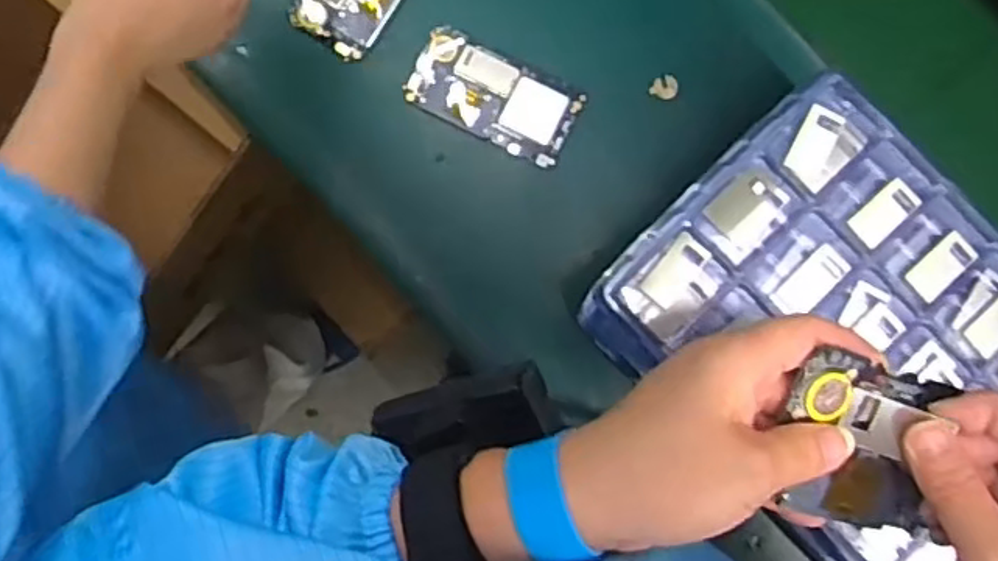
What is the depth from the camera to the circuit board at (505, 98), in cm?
66.8
